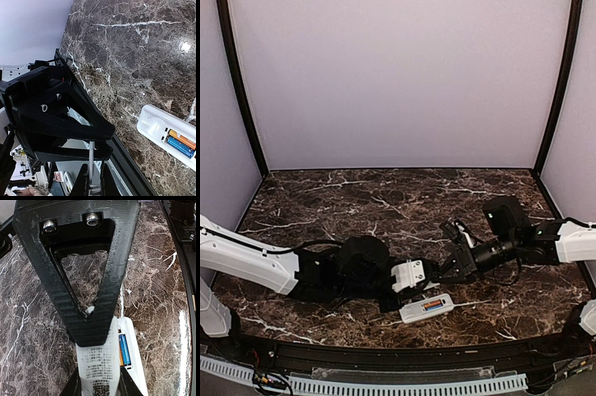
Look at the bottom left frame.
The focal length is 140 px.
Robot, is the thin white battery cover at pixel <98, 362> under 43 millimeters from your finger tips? Yes.
